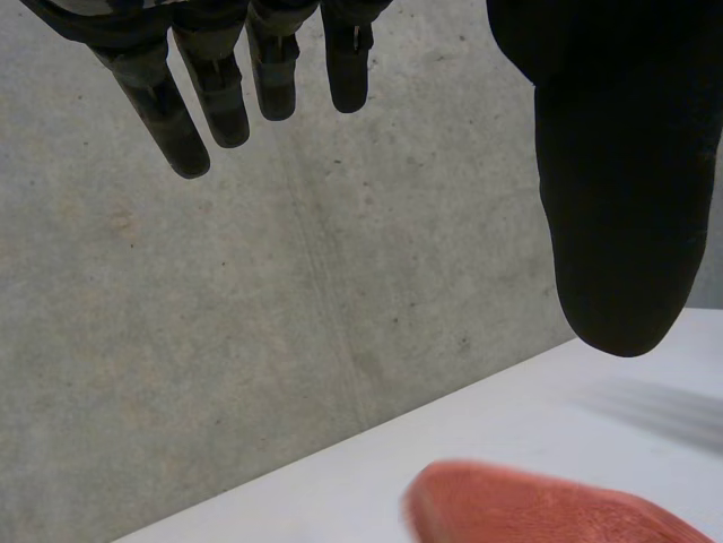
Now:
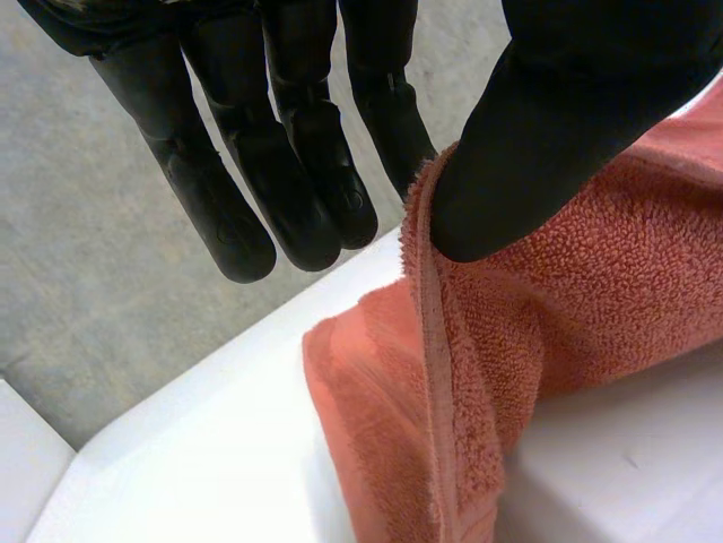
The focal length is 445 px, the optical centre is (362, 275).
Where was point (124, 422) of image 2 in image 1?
out of view
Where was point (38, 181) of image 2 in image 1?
[31, 330]
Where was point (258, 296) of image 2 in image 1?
[200, 480]
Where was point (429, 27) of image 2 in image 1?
[422, 267]
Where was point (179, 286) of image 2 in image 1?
[126, 455]
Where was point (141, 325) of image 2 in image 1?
[73, 488]
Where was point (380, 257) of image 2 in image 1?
[328, 475]
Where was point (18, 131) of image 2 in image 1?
[33, 284]
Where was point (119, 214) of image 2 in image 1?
[94, 374]
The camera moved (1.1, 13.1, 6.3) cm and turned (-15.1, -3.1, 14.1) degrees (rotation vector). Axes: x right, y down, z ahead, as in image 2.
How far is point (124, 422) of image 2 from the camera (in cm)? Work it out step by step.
Match in image 1: out of view, so can't triangulate
Depth by eye ≈ 56.8 cm
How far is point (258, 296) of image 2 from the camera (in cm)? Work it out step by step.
Match in image 1: (200, 480)
Lens distortion: small
Corrected for the turn = (200, 480) rotated by (15.1, 3.1, -14.1) degrees = (275, 376)
Shift in y = 376 - 296 = 80 px
Pixels from centre = 376 - 275 = 101 px
Depth = (focal length × move down - pixels from centre × move ahead) / shift = (445 × 13.1 - 101 × 6.3) / 80 = (5829.5 - 636.3) / 80 = 5193.2 / 80 = 64.9 cm
